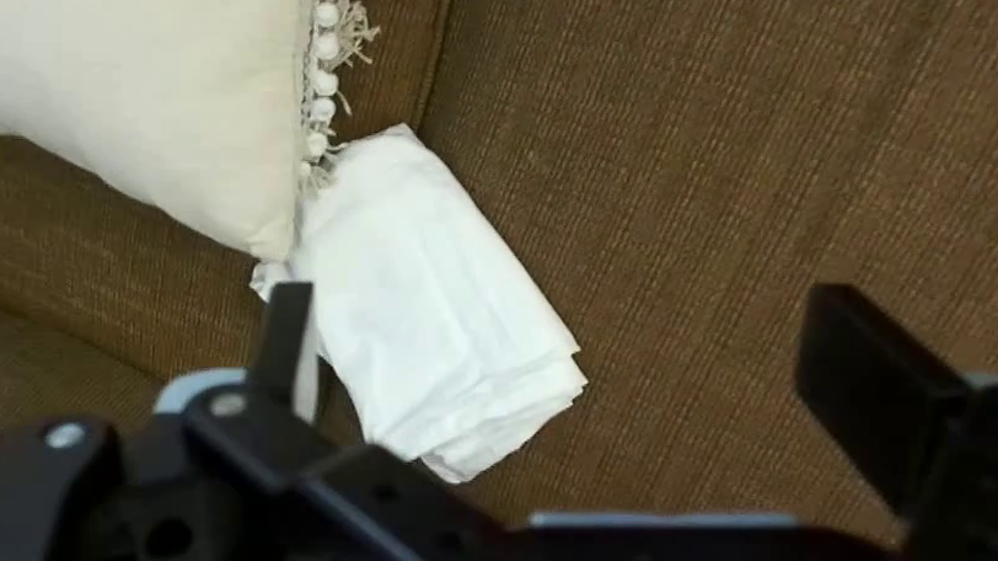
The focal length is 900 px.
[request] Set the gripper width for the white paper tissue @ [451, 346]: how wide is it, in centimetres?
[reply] 12.9 centimetres or so.
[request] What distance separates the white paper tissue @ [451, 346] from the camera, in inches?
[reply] Around 20.8 inches.
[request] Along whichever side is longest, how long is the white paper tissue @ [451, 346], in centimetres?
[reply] Roughly 19.5 centimetres.
